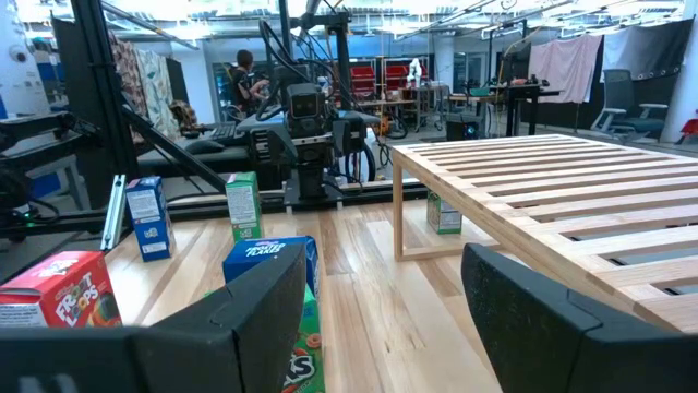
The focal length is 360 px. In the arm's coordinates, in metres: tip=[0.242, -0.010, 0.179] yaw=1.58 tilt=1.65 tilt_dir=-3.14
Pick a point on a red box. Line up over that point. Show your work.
Red box: pixel (59, 296)
Where the gripper would land: below the image
Error right in the image ~ -0.240 m
Error up in the image ~ 0.135 m
Image right, in the arm's axes = (cos(yaw), sin(yaw)) = (cos(1.58), sin(1.58)) = (-0.009, 1.000)
Image up, in the arm's axes = (-sin(yaw), cos(yaw)) = (-1.000, -0.009)
Move = error right * image right + error up * image up = -0.240 * (-0.009, 1.000) + 0.135 * (-1.000, -0.009) = (-0.133, -0.241) m
Target = tip + move = (0.242, -0.010) + (-0.133, -0.241) = (0.109, -0.251) m
Length of the move = sqrt((-0.133)**2 + (-0.241)**2) = 0.275 m
Lined up already (within 0.02 m)? 0.275 >= 0.02, so no
